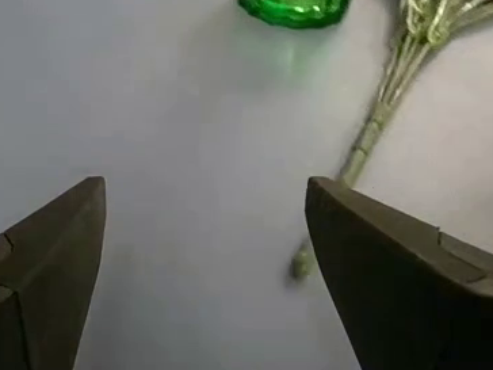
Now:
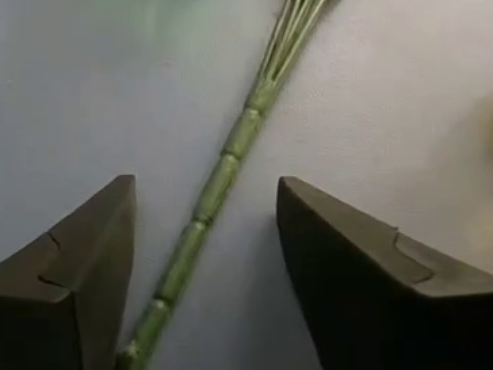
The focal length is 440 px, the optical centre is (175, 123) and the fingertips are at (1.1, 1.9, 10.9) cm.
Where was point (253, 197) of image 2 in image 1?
[374, 185]
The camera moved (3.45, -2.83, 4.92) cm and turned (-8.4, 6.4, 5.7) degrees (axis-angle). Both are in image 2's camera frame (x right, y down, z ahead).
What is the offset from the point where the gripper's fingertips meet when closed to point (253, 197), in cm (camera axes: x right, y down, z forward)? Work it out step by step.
Match in image 1: (374, 185)
Lens distortion: small
With the camera's turn undone = (374, 185) rotated by (8.4, -6.4, -5.7) degrees = (318, 102)
Disparity in y = 102 - 197 = -95 px
Pixels from centre = 102 - 123 = -21 px
Depth = (focal length · move down - pixels from centre · move ahead) / disparity = (440 · (-2.83) - (-21) · 4.92) / (-95) = (-1245.2 - (-103.32)) / (-95) = -1141.88 / (-95) = 12.0 cm
Right of the camera = (x - centre x) · depth / focal length = (253 - 175) · 12.0 / 440 = 2.1 cm
Down from the camera = (y - centre y) · depth / focal length = (197 - 123) · 12.0 / 440 = 2.0 cm
From the fingertips = (right, down, depth) - fingertips = (2.1, 2.0, 12.0) - (1.1, 1.9, 10.9) = (1.0, 0.1, 1.1) cm
Between the fingers? maybe
